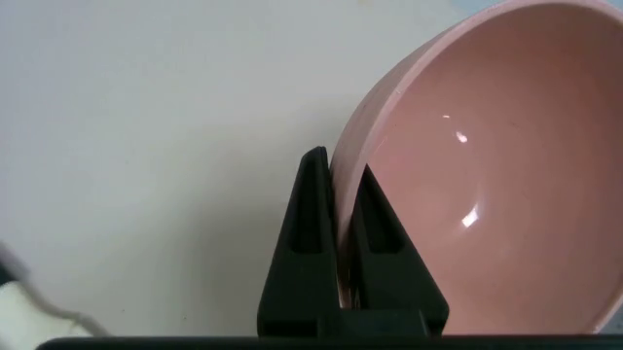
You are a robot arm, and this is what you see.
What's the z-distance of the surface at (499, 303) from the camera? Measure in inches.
5.9
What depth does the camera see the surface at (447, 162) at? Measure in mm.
154
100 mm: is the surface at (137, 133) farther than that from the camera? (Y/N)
Y
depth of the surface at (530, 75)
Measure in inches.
5.1
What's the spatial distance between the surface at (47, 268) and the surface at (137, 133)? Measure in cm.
10.2
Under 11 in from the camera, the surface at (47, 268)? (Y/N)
Y
